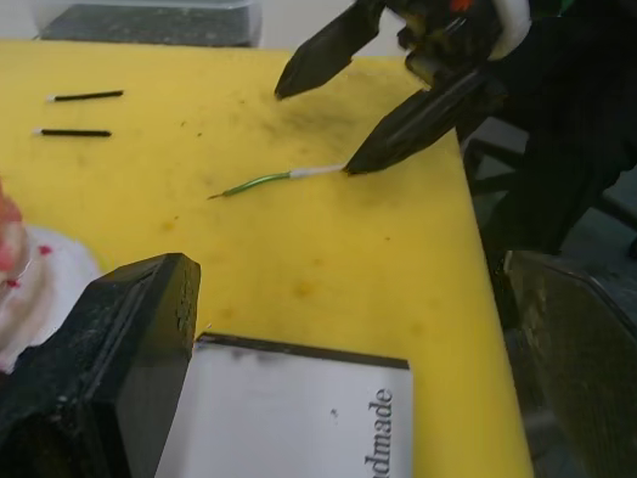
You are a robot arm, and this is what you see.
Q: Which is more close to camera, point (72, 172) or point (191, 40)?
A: Looks like point (72, 172).
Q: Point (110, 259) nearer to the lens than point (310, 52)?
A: Yes.
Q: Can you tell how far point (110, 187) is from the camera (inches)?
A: Maybe 10.2 inches.
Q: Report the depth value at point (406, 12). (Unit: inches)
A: It's 9.5 inches away.
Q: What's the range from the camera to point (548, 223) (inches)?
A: Maybe 35.8 inches.
